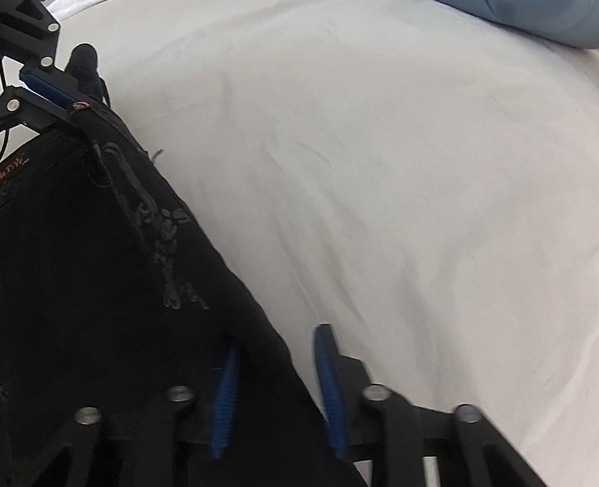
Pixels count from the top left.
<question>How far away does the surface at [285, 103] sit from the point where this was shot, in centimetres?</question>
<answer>25.7</answer>
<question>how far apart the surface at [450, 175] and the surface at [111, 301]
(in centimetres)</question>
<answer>25.7</answer>
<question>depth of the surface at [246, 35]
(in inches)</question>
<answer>13.2</answer>
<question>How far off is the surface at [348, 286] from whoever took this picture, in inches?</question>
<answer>7.1</answer>
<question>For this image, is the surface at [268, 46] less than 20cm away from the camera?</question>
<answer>no</answer>
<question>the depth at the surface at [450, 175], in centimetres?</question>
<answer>21.5</answer>
